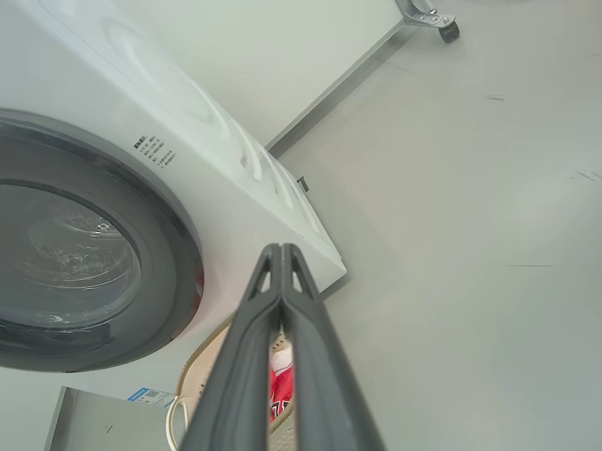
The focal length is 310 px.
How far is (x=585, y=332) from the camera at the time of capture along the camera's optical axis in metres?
0.364

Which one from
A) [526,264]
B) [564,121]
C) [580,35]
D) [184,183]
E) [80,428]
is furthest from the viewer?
[80,428]

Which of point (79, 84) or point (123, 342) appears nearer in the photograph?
point (79, 84)

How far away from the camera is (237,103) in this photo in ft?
2.921

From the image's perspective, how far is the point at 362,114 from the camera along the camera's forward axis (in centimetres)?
88.5

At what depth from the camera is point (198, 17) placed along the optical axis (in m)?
0.729

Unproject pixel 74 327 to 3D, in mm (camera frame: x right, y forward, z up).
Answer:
(-379, 471, -172)

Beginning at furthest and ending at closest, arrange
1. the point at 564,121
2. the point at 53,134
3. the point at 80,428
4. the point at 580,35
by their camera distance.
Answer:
the point at 80,428
the point at 580,35
the point at 564,121
the point at 53,134

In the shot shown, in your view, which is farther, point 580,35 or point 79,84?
point 580,35

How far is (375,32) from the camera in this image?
0.896 metres

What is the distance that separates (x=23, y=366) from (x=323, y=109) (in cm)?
101.8

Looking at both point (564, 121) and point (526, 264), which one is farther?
point (564, 121)

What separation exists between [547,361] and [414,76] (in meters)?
0.718

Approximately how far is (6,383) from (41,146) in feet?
3.430

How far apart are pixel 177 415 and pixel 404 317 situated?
0.417 metres

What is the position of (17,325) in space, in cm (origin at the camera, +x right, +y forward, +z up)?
(-45.3, 43.5, -16.1)

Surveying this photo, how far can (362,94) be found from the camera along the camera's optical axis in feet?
3.104

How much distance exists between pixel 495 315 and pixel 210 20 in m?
0.858

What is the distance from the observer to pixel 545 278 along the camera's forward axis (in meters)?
0.417

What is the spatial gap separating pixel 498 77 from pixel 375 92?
0.329 meters

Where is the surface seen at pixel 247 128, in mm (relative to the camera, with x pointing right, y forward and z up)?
(-169, 948, 303)

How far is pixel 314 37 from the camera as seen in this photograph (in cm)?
85.0

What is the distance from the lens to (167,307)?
0.449 metres
